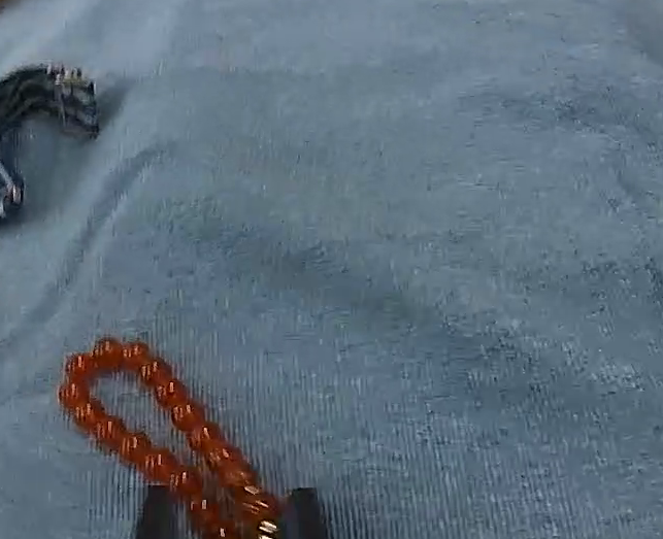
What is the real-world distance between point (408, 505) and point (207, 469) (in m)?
0.043

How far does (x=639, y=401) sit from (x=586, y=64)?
117mm

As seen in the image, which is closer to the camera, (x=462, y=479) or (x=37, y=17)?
(x=462, y=479)

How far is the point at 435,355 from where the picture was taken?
5.34 inches

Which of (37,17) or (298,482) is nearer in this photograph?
(298,482)

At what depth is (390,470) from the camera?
0.398 ft

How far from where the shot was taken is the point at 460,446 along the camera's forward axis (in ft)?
0.399

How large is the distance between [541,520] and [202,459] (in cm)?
7.1

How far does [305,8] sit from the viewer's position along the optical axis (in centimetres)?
24.1

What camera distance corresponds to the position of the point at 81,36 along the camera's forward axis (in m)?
0.258

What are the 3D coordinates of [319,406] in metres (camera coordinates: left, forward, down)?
(0.002, 0.133, 0.029)

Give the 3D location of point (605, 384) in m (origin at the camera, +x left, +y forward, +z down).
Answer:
(-0.058, 0.123, 0.022)

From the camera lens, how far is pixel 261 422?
0.133 metres

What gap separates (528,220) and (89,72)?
0.583 feet

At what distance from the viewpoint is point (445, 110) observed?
18.5 cm

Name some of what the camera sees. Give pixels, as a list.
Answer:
- orange bead bracelet (168, 435)

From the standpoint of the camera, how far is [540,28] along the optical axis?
0.204 m

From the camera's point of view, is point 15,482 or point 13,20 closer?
point 15,482
